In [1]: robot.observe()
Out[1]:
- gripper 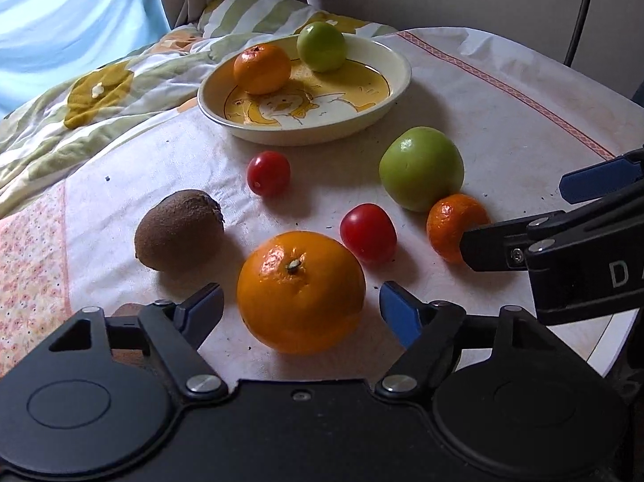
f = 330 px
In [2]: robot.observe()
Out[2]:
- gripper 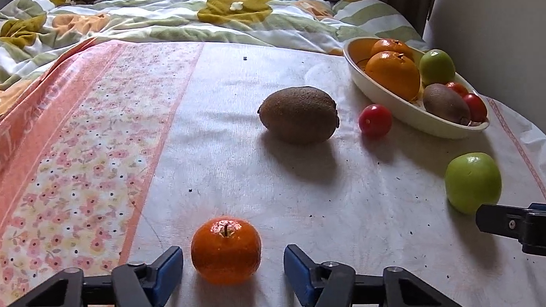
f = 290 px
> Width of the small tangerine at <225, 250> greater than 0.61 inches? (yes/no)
yes
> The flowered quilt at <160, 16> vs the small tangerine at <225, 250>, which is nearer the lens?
Looks like the small tangerine.
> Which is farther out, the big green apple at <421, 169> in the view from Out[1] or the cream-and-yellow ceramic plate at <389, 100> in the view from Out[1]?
The cream-and-yellow ceramic plate is farther.
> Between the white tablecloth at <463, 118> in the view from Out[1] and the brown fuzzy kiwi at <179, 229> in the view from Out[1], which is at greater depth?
The white tablecloth sits farther back.
